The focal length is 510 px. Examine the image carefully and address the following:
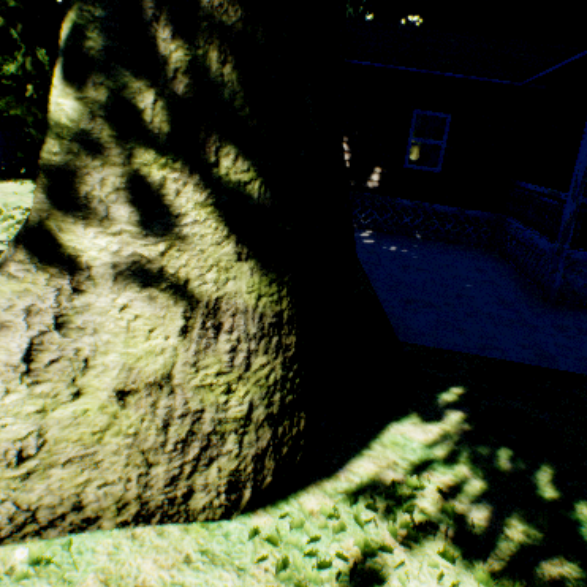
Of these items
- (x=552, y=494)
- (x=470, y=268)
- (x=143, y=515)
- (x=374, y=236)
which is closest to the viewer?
(x=143, y=515)

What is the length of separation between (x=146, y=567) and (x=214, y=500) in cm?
49

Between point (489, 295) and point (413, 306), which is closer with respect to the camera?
point (413, 306)

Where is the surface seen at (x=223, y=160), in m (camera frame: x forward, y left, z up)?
(2.95, 0.40, 0.79)

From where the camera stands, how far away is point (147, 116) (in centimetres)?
286

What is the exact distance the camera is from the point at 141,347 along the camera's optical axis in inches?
120

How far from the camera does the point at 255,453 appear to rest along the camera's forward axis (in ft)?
10.9

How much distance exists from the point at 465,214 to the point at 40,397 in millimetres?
13063

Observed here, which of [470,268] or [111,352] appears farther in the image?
[470,268]

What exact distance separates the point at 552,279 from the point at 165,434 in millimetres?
8530

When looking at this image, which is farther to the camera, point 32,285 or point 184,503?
point 184,503

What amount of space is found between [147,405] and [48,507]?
29.5 inches

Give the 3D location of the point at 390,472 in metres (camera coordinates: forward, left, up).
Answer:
(4.01, -0.77, -1.38)

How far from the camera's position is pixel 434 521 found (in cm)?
355

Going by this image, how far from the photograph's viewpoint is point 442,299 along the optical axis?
8731 mm

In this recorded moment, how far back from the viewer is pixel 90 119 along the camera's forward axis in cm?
289

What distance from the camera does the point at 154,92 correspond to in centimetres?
284

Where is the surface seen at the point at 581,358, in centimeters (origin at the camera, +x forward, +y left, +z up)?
(683, -402, -89)

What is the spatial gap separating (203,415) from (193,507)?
59cm

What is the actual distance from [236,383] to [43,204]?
60.7 inches

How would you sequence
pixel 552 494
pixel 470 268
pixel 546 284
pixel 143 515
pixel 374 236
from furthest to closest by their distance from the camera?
1. pixel 374 236
2. pixel 470 268
3. pixel 546 284
4. pixel 552 494
5. pixel 143 515

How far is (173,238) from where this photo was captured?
2.97 meters

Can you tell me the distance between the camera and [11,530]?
3022 mm
